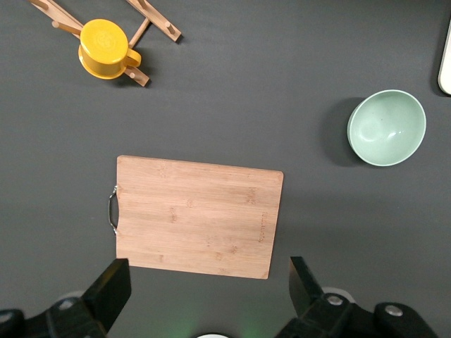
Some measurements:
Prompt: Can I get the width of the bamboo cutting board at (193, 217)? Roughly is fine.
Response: 0.32 m.

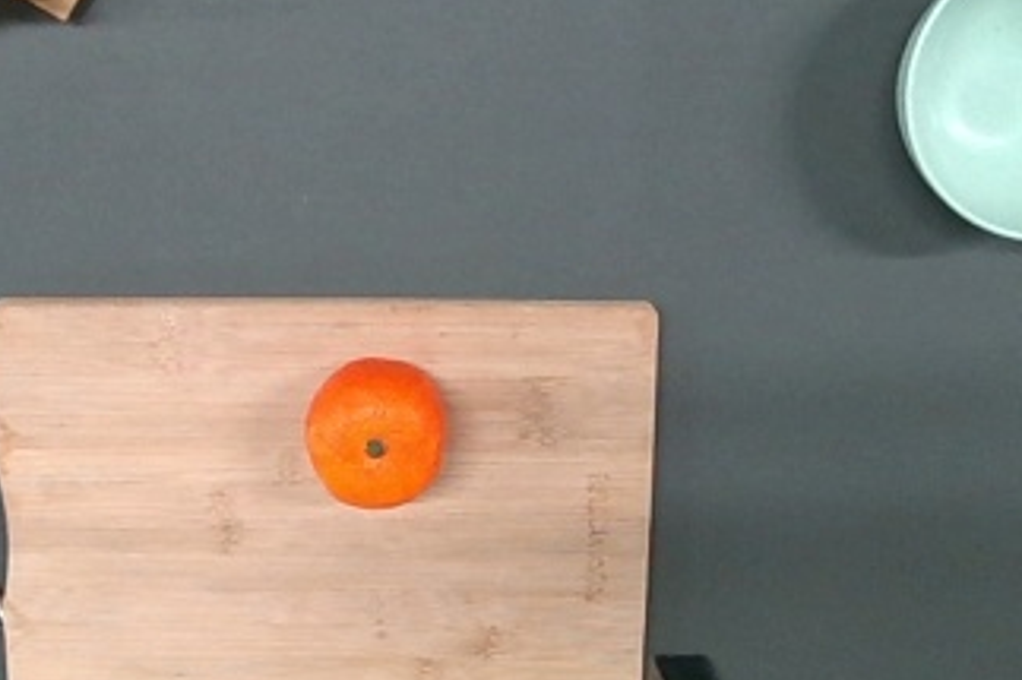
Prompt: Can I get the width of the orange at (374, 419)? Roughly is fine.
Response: 0.06 m.

